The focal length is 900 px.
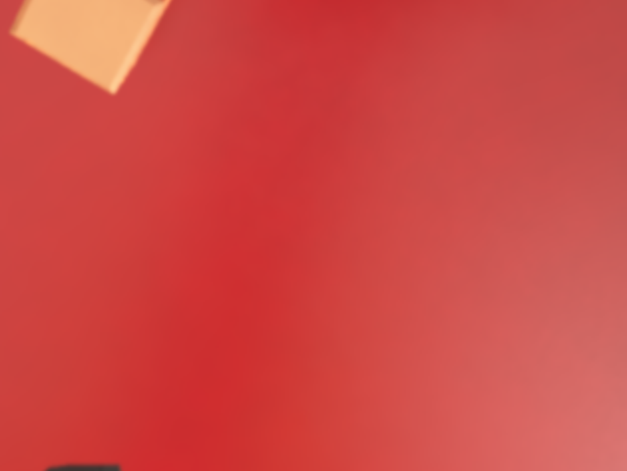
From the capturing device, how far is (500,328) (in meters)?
0.27

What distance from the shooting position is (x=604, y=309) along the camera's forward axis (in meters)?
0.26

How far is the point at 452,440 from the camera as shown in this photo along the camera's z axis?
11.28 inches

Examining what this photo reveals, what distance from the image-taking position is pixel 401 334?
268 millimetres

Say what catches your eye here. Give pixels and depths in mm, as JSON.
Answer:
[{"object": "cube", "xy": [94, 2], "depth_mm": 201}]

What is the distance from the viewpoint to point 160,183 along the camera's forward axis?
24.8 cm

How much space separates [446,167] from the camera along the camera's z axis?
24.2 centimetres

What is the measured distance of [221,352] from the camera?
0.898 feet
